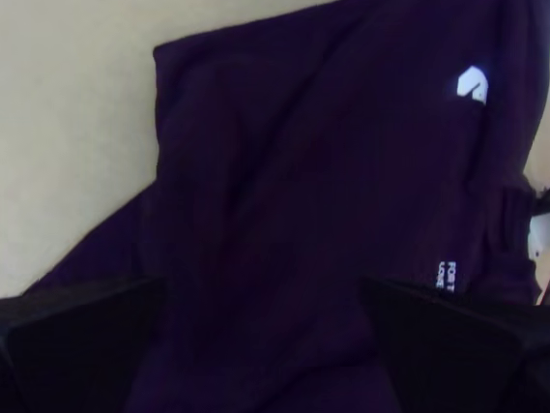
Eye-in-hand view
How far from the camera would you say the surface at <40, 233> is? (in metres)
~0.190 m
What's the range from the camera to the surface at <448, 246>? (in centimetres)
~24.8 cm
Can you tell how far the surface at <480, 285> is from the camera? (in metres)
~0.281 m
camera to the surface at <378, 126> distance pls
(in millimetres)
~240 mm
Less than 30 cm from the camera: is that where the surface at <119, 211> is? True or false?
true
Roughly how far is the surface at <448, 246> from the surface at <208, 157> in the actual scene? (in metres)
~0.201 m
